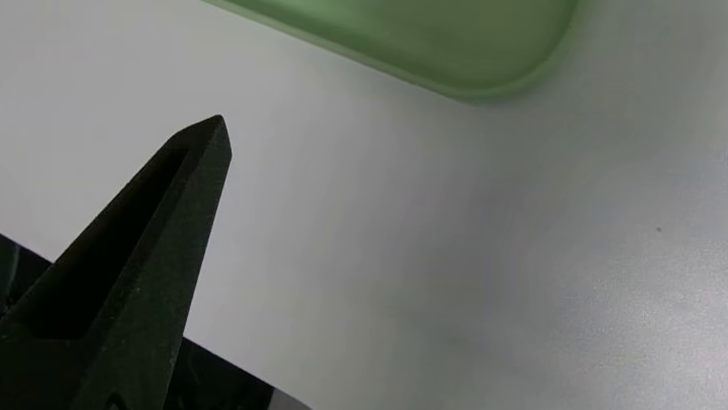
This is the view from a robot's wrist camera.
<question>Say the depth of point (460, 31). Answer in cm. Reply in plain English.</question>
<answer>In this image, the depth of point (460, 31) is roughly 21.7 centimeters.</answer>
<question>Say the depth of point (673, 213). Answer in cm. Reply in plain English.</question>
<answer>In this image, the depth of point (673, 213) is roughly 20.2 centimeters.</answer>
<question>Say the depth of point (642, 403). Answer in cm. Reply in plain English.</question>
<answer>In this image, the depth of point (642, 403) is roughly 21.9 centimeters.</answer>
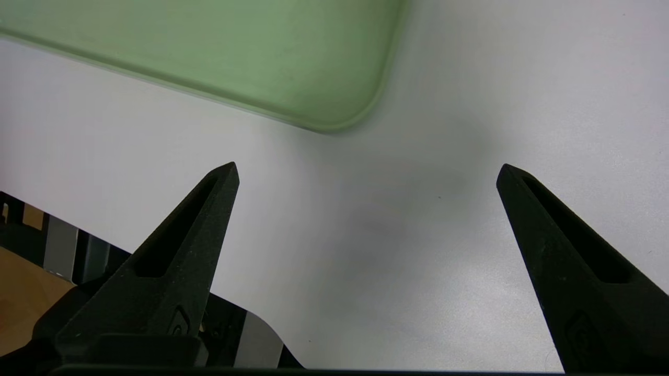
<question>Say the depth of point (350, 248). Answer in cm. Reply in plain English.</question>
<answer>In this image, the depth of point (350, 248) is roughly 21.7 centimeters.</answer>
<question>Say the depth of point (139, 19). Answer in cm. Reply in plain English.</question>
<answer>In this image, the depth of point (139, 19) is roughly 24.5 centimeters.</answer>
<question>Say the depth of point (315, 90). Answer in cm. Reply in plain English.</question>
<answer>In this image, the depth of point (315, 90) is roughly 21.1 centimeters.</answer>
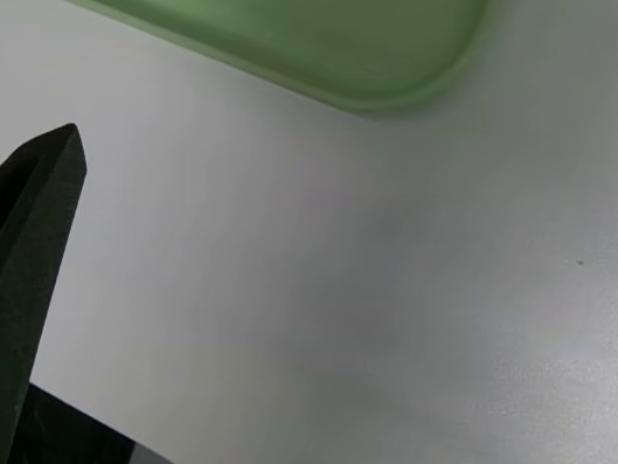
<question>Say the depth of point (297, 34). Answer in cm. Reply in plain English.</question>
<answer>In this image, the depth of point (297, 34) is roughly 22.6 centimeters.</answer>
<question>Say the depth of point (139, 172). Answer in cm. Reply in plain English.</question>
<answer>In this image, the depth of point (139, 172) is roughly 25.3 centimeters.</answer>
<question>Say the depth of point (599, 125). Answer in cm. Reply in plain English.</question>
<answer>In this image, the depth of point (599, 125) is roughly 20.5 centimeters.</answer>
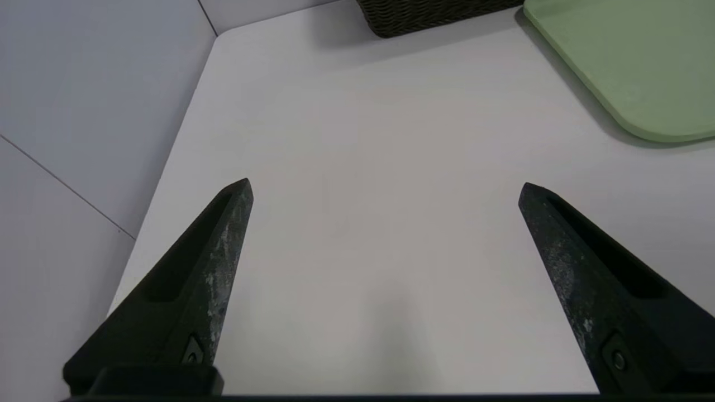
<question>Say the depth of point (291, 343). Answer in cm. Reply in plain English.</question>
<answer>In this image, the depth of point (291, 343) is roughly 23.5 centimeters.</answer>
<question>Say the depth of point (562, 99). Answer in cm. Reply in plain English.</question>
<answer>In this image, the depth of point (562, 99) is roughly 31.9 centimeters.</answer>
<question>Say the depth of point (241, 142). Answer in cm. Reply in plain English.</question>
<answer>In this image, the depth of point (241, 142) is roughly 38.5 centimeters.</answer>
